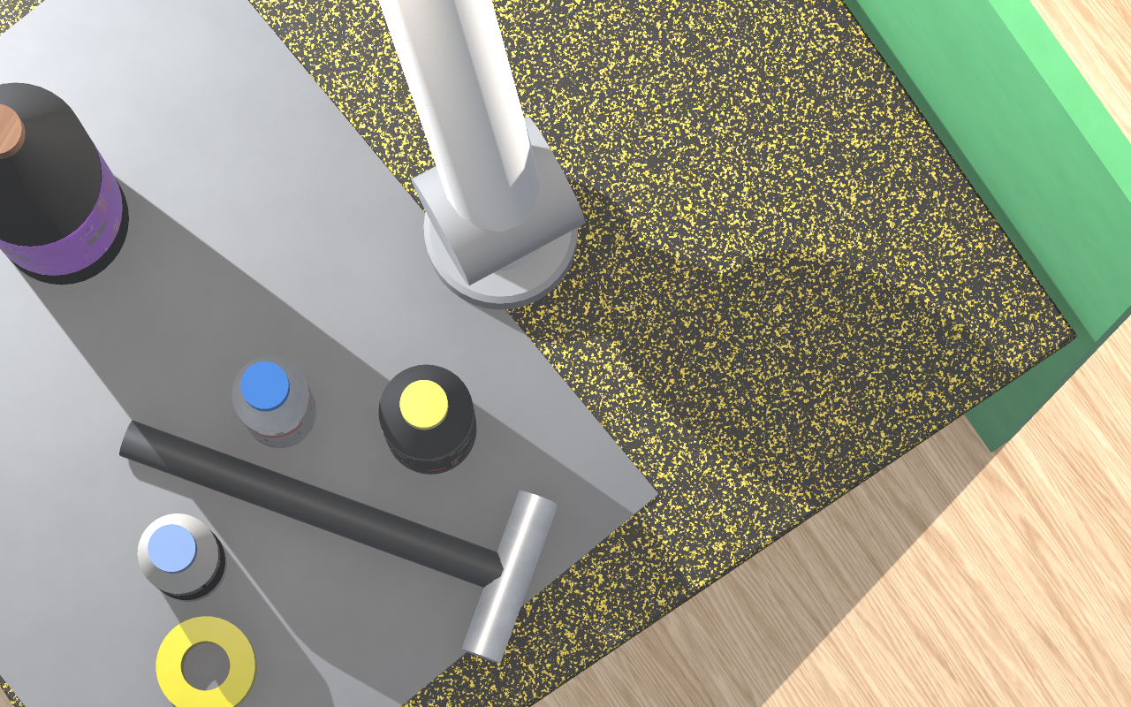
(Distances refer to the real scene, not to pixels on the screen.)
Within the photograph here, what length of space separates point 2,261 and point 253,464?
0.716 feet

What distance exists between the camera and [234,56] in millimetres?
2651

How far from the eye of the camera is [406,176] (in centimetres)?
264.2

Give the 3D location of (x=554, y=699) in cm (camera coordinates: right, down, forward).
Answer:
(-0.9, 28.3, 325.6)

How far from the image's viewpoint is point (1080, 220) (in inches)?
96.69

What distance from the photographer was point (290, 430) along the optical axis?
254.4 cm

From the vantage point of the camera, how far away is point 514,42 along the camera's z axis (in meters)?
2.654

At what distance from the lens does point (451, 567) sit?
258.1cm

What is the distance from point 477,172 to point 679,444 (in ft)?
1.072

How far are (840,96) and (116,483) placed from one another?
0.545 m

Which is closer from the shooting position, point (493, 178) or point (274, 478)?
point (493, 178)

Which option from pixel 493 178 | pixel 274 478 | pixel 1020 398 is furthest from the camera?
pixel 1020 398

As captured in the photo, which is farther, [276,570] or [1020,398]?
[1020,398]

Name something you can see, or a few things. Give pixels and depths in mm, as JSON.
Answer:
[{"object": "bottle", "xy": [428, 419], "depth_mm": 2483}]

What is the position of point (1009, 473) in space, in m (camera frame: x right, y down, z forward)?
(0.367, 0.099, 3.281)

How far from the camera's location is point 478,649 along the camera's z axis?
101.21 inches

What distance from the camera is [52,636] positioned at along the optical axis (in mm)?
2598

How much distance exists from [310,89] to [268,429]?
0.259 metres
